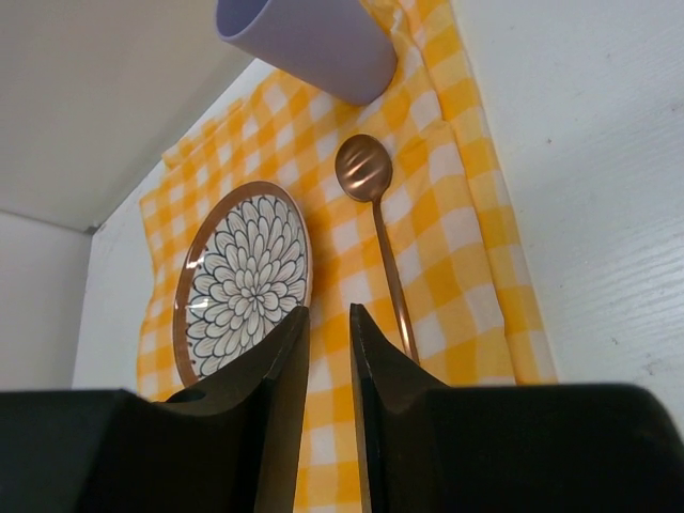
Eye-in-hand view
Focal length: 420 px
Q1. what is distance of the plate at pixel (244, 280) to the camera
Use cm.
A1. roughly 41.5 cm

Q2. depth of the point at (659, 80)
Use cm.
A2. roughly 21.5 cm

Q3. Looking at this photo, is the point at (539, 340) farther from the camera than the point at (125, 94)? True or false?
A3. false

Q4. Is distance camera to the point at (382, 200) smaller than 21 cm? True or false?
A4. false

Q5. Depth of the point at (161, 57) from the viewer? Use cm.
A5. roughly 54.4 cm

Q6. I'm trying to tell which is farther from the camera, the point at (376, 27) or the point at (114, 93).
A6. the point at (114, 93)

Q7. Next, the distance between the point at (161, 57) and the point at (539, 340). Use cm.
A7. roughly 56.0 cm

